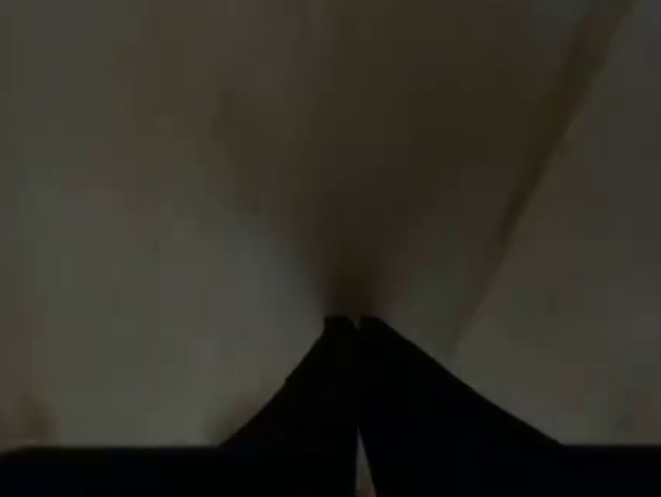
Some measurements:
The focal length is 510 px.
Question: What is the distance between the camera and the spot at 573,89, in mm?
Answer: The camera is 88 mm from the spot at 573,89.

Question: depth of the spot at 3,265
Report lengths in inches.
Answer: Around 4.0 in.

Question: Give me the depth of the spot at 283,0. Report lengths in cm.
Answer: Roughly 7.9 cm.

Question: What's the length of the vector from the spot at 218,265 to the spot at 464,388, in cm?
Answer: Somewhere around 5.6 cm.

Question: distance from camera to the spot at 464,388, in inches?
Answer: 2.8 in or so.

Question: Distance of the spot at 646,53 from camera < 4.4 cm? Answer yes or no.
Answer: No.

